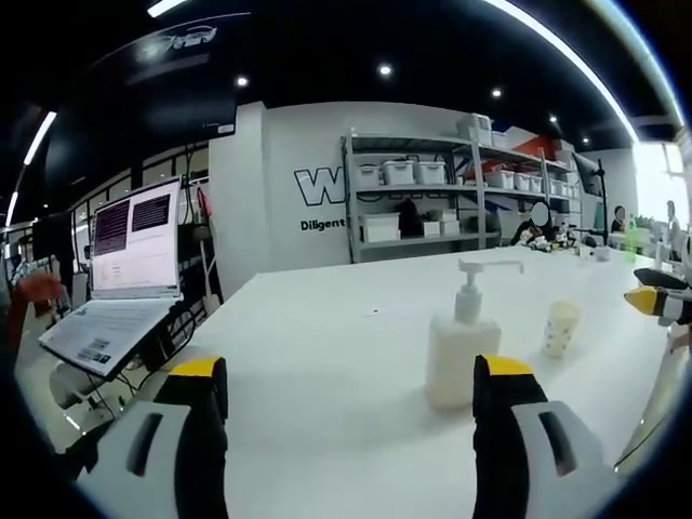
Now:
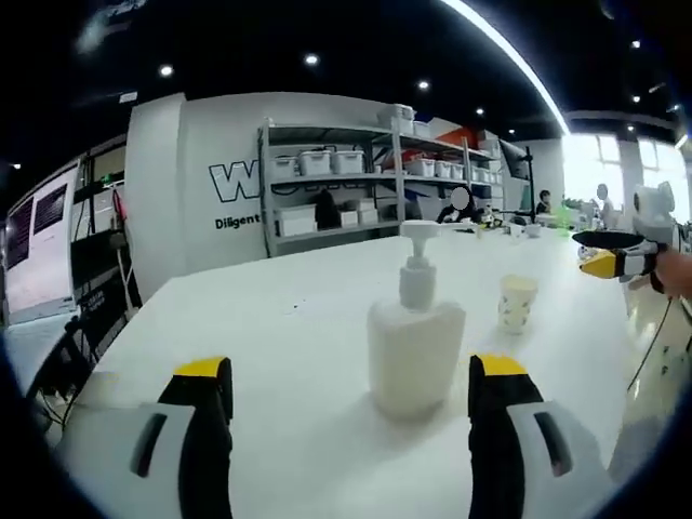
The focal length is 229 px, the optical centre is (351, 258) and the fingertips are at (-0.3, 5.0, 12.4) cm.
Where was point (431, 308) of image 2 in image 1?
[476, 324]
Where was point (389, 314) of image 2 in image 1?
[444, 325]
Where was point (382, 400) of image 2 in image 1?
[431, 393]
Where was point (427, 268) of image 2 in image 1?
[476, 294]
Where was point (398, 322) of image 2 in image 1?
[450, 332]
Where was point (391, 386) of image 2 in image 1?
[439, 382]
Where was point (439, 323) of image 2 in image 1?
[481, 337]
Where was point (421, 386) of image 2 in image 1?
[461, 384]
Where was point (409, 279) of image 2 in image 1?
[461, 300]
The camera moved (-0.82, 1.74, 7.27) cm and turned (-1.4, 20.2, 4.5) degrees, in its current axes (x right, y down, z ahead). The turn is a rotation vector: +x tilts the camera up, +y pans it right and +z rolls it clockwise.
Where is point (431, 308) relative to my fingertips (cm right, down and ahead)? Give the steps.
Match in image 1: (476, 324)
Lens distortion: too large to triangulate
Depth by eye ≈ 17.7 cm
Right of the camera ≈ 6.6 cm
Down from the camera ≈ 4.1 cm
Offset = (right, down, depth) - fingertips = (6.6, 4.1, 17.7) - (-0.3, 5.0, 12.4) = (6.9, -0.9, 5.3) cm
Between the fingers? no
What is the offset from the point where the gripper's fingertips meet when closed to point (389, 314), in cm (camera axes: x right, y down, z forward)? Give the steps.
Match in image 1: (444, 325)
Lens distortion: too large to triangulate
Depth by eye ≈ 17.7 cm
Right of the camera ≈ 3.1 cm
Down from the camera ≈ 4.4 cm
Offset = (right, down, depth) - fingertips = (3.1, 4.4, 17.7) - (-0.3, 5.0, 12.4) = (3.4, -0.6, 5.3) cm
Between the fingers? no
